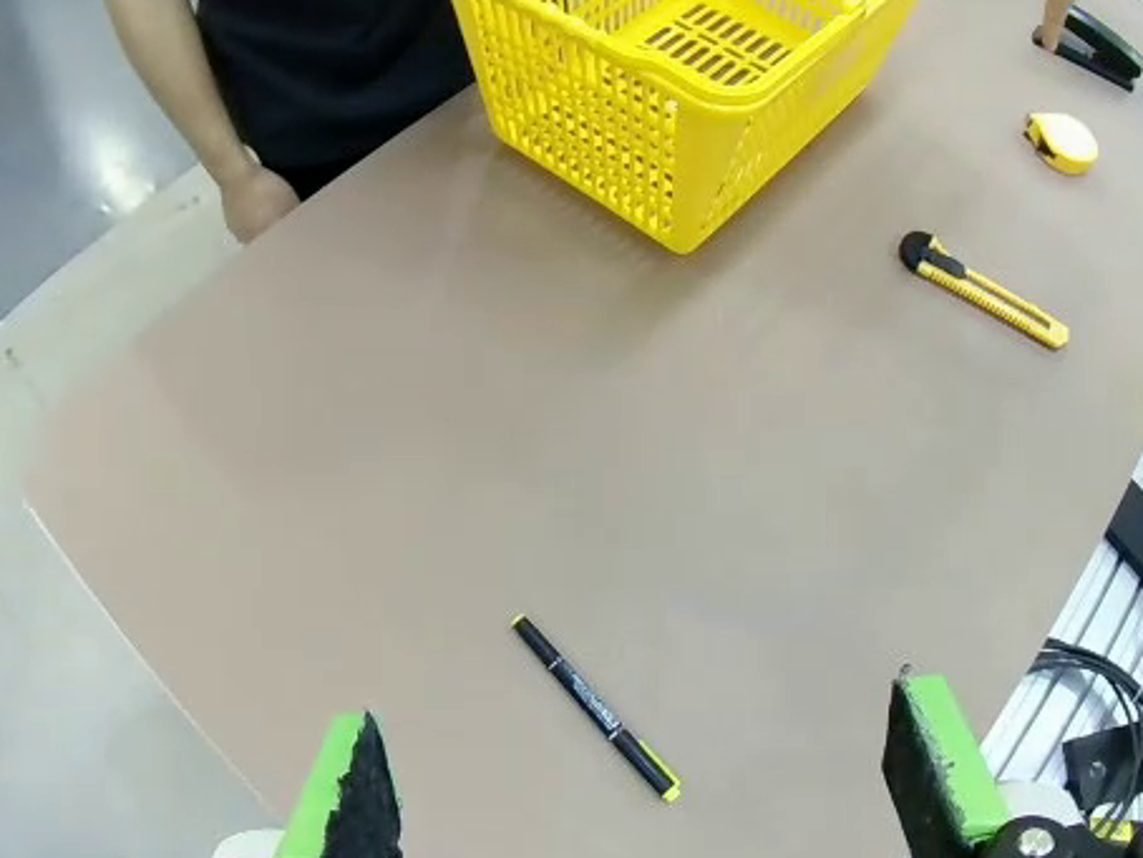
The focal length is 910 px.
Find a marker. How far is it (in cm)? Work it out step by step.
Location: (630, 748)
Edge pixels: (516, 620), (677, 797)
Size in pixels = √((677 − 516)² + (797 − 620)²) = 239 px
Real size ≈ 13.4 cm
Depth = focal length × real size ÷ size in pixels = 910 × 13.4 ÷ 239 = 51.0 cm
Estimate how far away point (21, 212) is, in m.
1.83
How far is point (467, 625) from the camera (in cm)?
51.2
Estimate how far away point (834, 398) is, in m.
0.59
